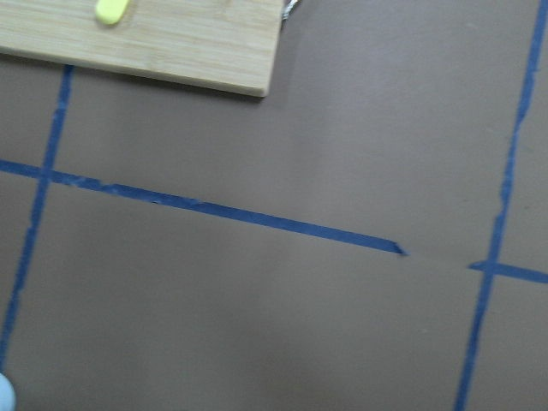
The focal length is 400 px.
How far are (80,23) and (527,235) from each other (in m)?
0.42

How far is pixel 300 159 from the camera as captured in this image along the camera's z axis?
0.35m

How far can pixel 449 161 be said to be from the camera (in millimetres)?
348

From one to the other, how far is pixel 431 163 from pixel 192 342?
0.852ft

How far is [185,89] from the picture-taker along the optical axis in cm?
34.7

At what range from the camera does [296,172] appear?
34.6 centimetres

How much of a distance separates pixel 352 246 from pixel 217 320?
13.3cm

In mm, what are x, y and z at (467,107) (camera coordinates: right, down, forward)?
(170, -86, 350)

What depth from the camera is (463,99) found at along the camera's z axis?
350 millimetres

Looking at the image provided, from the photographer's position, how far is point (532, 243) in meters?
0.35

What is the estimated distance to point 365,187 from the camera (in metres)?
0.35

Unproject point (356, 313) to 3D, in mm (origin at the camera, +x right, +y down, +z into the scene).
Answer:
(71, 95, 343)

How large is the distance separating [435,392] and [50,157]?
0.39 meters

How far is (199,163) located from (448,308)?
9.83 inches

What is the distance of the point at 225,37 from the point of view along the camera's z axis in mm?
335

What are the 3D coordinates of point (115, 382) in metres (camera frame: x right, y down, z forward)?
(-0.136, 0.152, 0.337)

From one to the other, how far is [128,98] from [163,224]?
0.11 metres

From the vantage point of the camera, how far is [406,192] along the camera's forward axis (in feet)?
1.14
